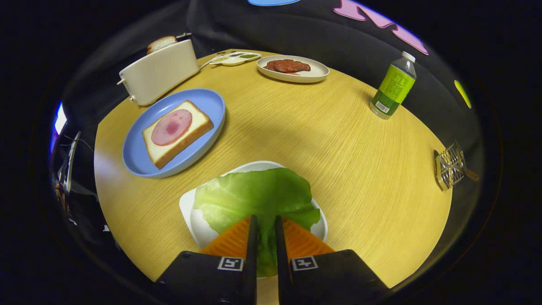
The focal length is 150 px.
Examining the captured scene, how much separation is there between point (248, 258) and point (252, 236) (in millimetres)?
28

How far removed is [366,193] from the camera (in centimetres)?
16.3

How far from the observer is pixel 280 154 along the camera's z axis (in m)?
0.201

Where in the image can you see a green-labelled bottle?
(393, 88)

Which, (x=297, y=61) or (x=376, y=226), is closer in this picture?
(x=376, y=226)

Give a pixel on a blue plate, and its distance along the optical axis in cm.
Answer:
[210,103], 24.2 cm

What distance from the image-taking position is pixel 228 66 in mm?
402

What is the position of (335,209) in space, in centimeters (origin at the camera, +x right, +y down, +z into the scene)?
(7.9, 7.8, 15.4)

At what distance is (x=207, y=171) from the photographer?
0.187 metres

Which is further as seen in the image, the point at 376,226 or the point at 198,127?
the point at 198,127

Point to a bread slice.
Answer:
(191, 129)

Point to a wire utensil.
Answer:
(450, 165)

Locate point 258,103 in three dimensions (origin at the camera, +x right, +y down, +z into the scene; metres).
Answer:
(-0.023, -0.107, 0.268)

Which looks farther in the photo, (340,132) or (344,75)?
(344,75)

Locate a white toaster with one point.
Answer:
[158,72]

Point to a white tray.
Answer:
(186, 206)

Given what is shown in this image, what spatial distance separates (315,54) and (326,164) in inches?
21.53

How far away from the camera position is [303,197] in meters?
0.148

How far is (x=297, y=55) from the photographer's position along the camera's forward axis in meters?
0.499

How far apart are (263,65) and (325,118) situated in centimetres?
28.2

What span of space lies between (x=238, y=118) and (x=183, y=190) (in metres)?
0.158

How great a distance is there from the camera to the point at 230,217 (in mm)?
136

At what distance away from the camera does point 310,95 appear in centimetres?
28.8
